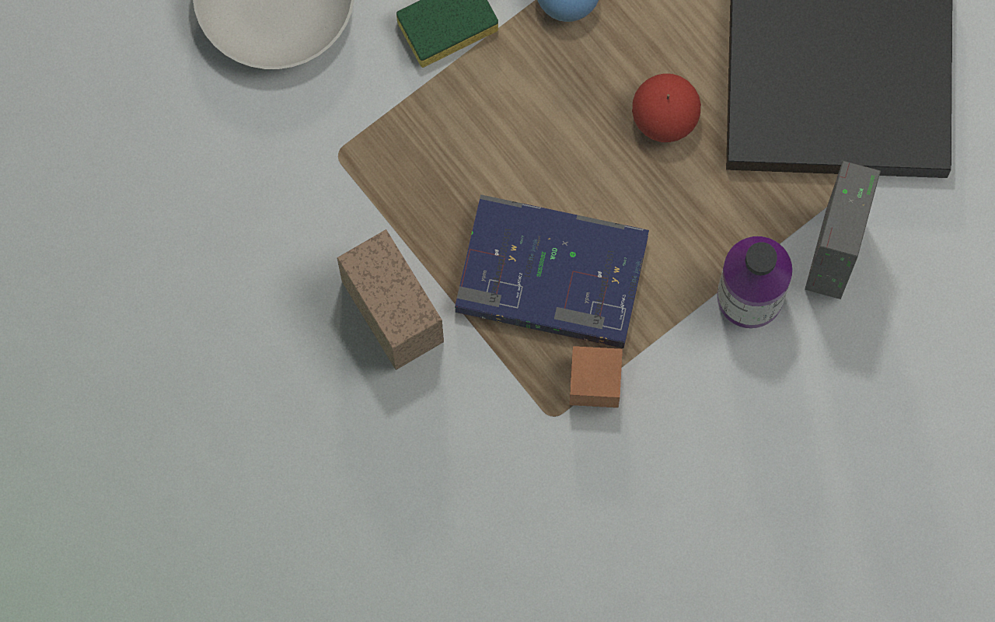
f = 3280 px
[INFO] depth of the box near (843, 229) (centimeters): 316
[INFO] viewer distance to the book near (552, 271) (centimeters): 330
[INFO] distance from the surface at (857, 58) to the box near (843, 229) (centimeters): 26
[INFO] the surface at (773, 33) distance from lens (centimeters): 335
